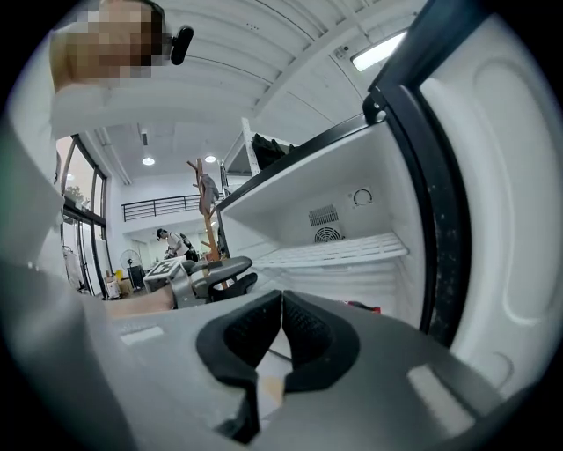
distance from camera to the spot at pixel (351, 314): 6.3 cm.
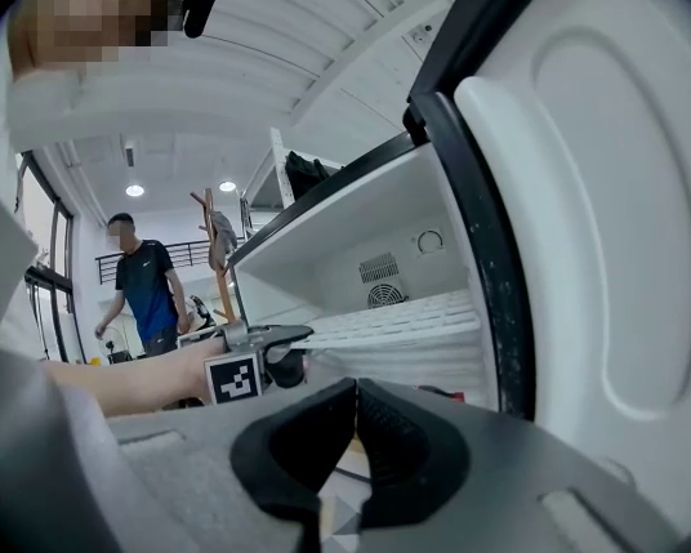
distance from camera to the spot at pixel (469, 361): 30.8 cm.
